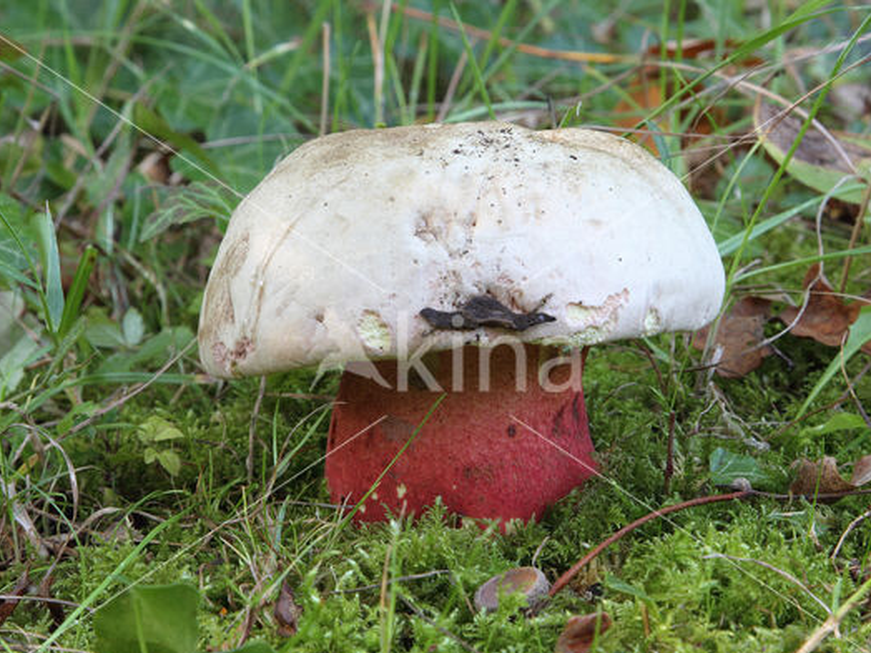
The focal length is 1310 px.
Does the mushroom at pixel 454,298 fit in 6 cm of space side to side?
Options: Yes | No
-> No
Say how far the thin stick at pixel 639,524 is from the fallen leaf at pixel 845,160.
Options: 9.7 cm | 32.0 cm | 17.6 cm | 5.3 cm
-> 17.6 cm
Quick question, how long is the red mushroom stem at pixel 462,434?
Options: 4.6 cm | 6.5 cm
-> 6.5 cm
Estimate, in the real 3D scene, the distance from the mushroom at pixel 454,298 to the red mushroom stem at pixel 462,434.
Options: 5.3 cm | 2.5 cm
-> 5.3 cm
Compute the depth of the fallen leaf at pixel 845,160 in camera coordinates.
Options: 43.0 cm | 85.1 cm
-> 43.0 cm
